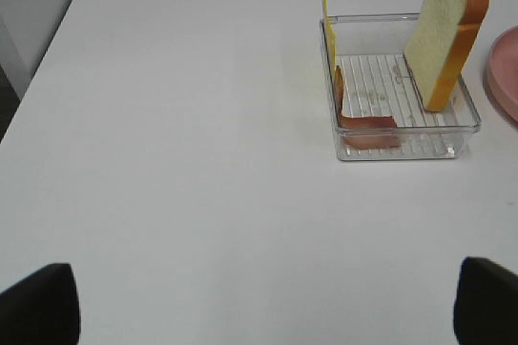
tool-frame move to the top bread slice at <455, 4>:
right 184 mm, up 59 mm, forward 371 mm
